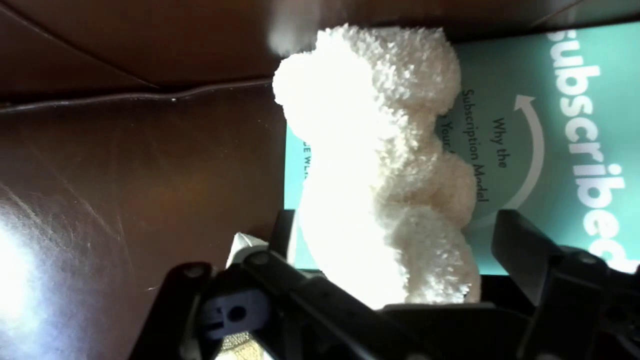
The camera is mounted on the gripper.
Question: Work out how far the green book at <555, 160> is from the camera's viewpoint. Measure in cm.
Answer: 22cm

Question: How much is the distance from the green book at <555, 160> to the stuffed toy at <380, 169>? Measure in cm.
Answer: 12cm

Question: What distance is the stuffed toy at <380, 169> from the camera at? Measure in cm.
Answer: 18cm

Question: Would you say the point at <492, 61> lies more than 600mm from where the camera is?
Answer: no

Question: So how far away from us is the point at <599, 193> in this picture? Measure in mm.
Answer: 215mm

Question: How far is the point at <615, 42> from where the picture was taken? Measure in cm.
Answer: 23cm

